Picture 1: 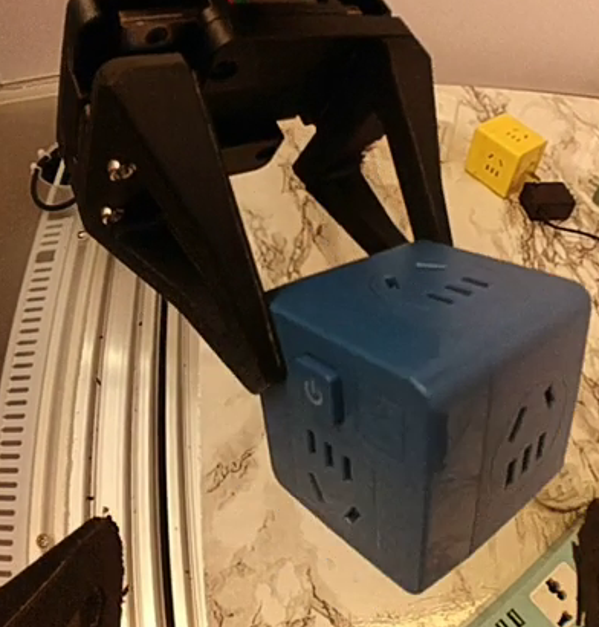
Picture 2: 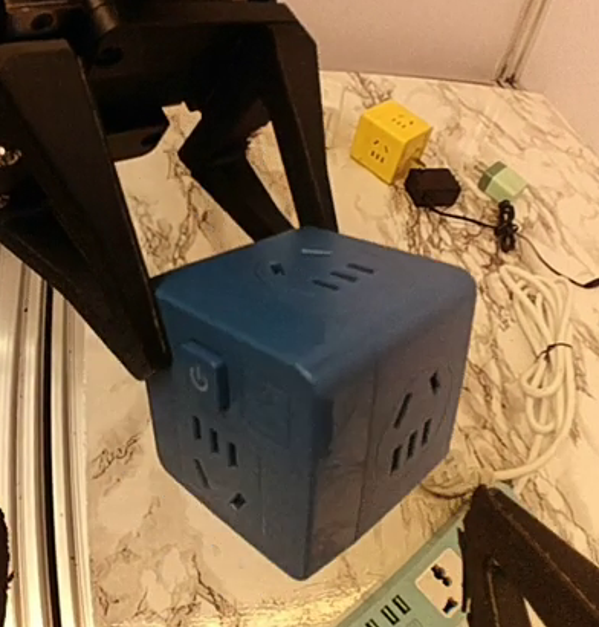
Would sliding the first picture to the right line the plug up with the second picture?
no

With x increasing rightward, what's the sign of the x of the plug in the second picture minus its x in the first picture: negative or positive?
negative

